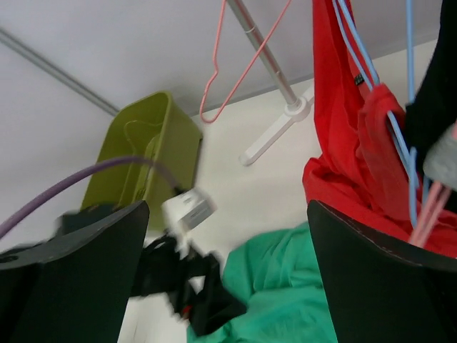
(1) Quick one: left or right to back the gripper off from the black fabric at x=432, y=112?
Solution: Left
(2) Which direction, right or left, gets the black fabric at x=432, y=112 over to the teal garment at x=272, y=273?
Solution: Left
(3) Which direction, right or left, would a robot push the teal garment at x=272, y=273 to get it to the red cloth at x=358, y=176?
Solution: Right
(4) is the red cloth at x=358, y=176 down or up from the black fabric at x=432, y=112 in the frame
Solution: Down
(5) To end up at the black fabric at x=432, y=112, does the teal garment at x=272, y=273 have to move farther from the camera or closer to it?
Solution: Closer
(6) To get the black fabric at x=432, y=112 over to the red cloth at x=358, y=176, would it have to move closer to the camera or farther from the camera?
Solution: Farther
(7) To drag the red cloth at x=358, y=176 across to the teal garment at x=272, y=273, does it go up or down in the image?
Solution: Down
